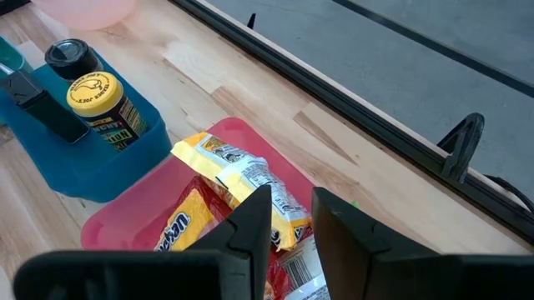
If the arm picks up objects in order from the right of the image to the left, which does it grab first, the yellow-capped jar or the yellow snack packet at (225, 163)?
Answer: the yellow snack packet
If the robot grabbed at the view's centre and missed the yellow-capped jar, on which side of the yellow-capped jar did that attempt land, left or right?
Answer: right
